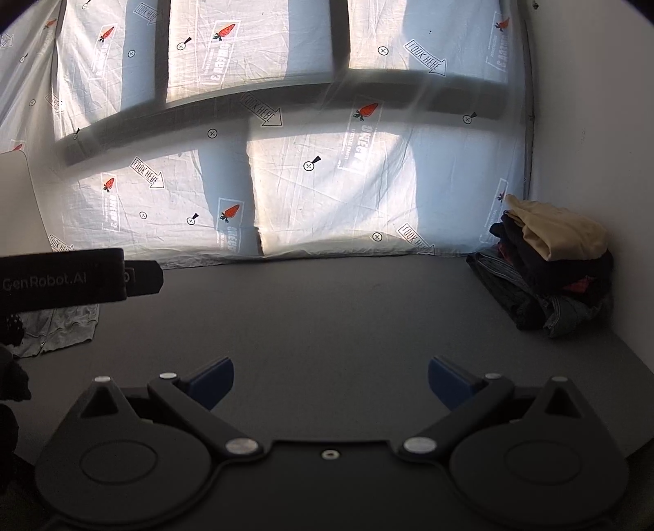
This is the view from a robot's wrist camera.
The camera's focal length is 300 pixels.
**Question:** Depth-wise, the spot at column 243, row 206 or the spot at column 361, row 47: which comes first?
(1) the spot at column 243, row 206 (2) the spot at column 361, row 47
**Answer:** 2

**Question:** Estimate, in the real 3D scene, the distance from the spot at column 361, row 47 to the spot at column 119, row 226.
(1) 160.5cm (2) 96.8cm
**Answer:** 2

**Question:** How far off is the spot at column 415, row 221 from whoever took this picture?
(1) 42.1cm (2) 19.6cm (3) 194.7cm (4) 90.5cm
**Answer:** 4

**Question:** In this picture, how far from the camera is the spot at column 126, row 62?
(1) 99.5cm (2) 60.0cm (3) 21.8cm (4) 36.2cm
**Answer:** 2

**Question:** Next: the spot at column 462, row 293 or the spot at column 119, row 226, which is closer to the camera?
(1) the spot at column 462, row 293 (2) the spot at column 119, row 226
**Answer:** 1

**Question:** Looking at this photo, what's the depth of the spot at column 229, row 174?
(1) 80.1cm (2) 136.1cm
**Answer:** 1

